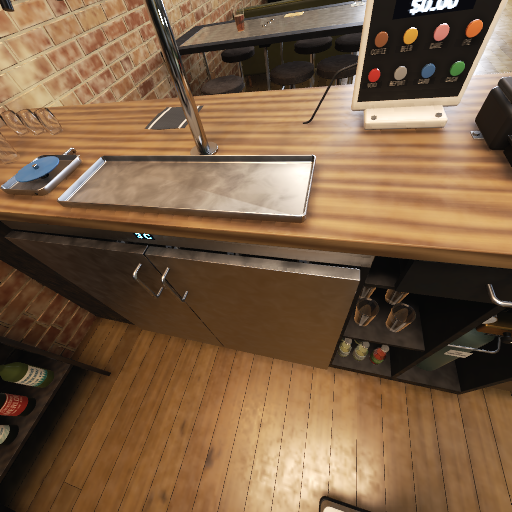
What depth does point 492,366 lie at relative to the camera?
0.907 meters

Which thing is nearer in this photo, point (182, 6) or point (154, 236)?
point (154, 236)

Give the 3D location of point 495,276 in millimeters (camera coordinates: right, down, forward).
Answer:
(423, 36, 429)

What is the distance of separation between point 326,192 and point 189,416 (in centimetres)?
128.7

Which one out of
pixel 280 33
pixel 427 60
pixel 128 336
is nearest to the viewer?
pixel 427 60

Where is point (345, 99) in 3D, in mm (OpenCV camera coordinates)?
(273, -477, 740)

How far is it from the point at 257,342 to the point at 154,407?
70.2 cm

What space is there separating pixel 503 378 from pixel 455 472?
0.462 metres

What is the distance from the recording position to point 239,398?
124.7cm

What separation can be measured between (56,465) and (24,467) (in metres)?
0.174

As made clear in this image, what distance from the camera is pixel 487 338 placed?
2.588 ft

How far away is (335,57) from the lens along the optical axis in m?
1.908

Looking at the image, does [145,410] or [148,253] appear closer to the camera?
[148,253]

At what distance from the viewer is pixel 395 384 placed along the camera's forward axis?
118.0 centimetres

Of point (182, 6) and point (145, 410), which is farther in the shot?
point (182, 6)

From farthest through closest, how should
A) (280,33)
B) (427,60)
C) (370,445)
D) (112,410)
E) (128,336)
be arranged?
(280,33), (128,336), (112,410), (370,445), (427,60)

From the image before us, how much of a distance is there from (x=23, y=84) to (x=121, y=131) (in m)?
0.789

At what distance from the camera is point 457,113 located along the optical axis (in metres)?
0.606

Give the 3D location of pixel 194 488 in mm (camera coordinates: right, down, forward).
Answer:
(-270, 1020, 1067)

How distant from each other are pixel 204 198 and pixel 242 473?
1.209 meters

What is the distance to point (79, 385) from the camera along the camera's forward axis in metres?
1.411

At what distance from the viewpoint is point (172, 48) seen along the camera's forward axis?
0.490 m

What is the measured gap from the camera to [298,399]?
1205mm
